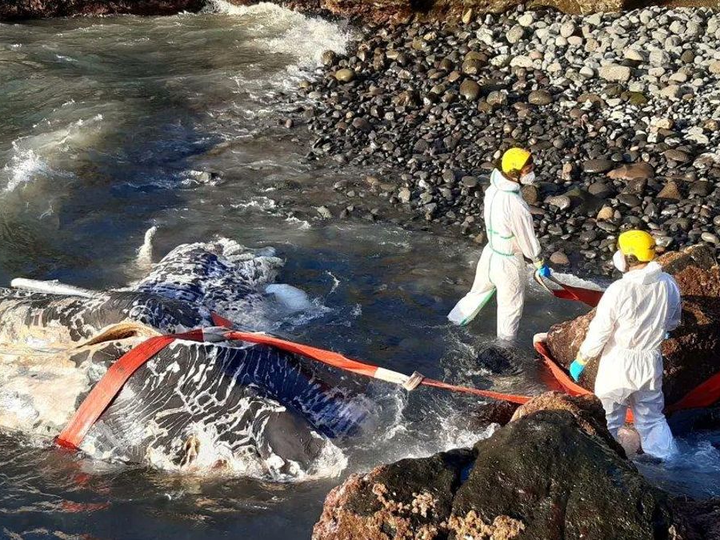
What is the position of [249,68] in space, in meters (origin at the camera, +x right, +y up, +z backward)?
(-1.97, 3.60, -16.07)

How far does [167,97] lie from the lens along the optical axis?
49.5ft

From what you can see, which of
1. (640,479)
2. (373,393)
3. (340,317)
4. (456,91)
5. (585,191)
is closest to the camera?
(640,479)

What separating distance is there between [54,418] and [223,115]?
326 inches

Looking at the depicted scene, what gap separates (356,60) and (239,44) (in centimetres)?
302

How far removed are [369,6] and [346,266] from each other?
8371 mm

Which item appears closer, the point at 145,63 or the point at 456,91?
the point at 456,91

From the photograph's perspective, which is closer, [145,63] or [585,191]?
[585,191]

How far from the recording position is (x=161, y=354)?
685 cm

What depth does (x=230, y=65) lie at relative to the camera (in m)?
16.3

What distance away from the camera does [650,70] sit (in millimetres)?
13162

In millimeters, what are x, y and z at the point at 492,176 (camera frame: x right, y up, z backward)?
(1233, 872, -8333)

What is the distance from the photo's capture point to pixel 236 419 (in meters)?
6.56

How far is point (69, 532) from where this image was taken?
6.15 metres

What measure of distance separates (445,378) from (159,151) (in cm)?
687

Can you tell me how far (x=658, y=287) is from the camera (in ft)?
21.8

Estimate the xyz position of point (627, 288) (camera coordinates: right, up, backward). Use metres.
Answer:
(1.98, -0.14, -6.59)

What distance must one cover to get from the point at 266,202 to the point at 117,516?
20.4 feet

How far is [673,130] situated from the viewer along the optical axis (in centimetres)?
1202

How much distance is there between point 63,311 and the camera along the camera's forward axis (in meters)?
7.35

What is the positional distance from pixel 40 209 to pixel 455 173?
545cm

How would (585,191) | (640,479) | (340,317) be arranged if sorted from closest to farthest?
(640,479)
(340,317)
(585,191)

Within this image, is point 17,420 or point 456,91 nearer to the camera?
point 17,420
